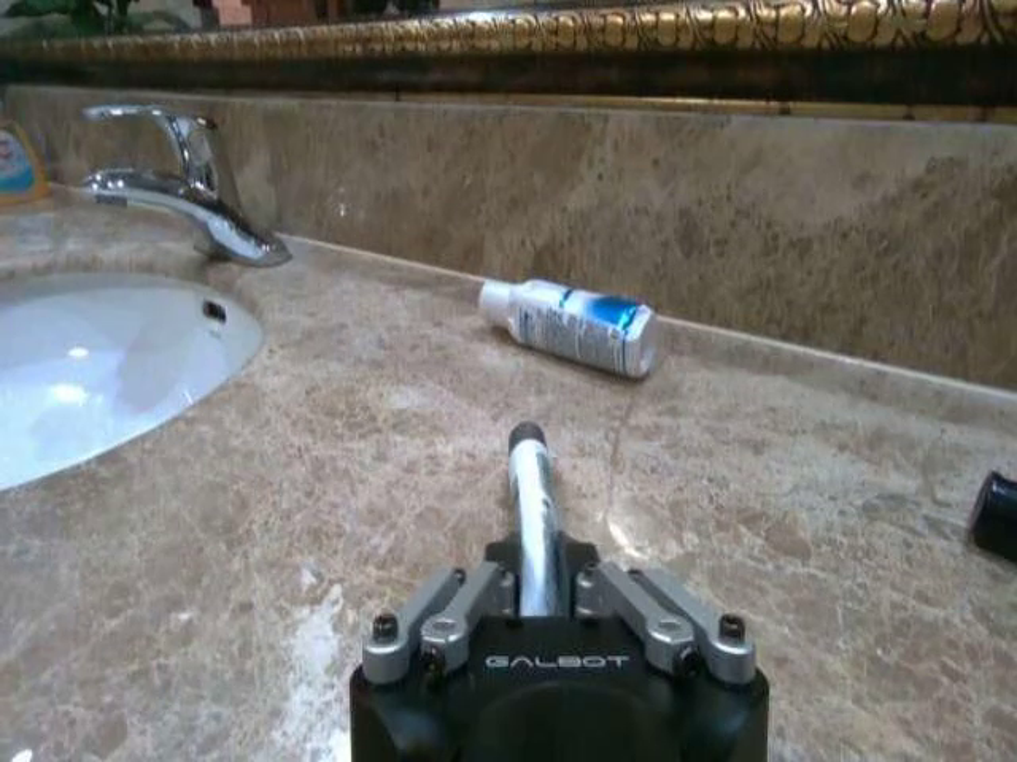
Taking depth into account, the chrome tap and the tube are 43.9 cm apart.
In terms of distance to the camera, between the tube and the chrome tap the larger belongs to the chrome tap.
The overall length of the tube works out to 14.2 cm.
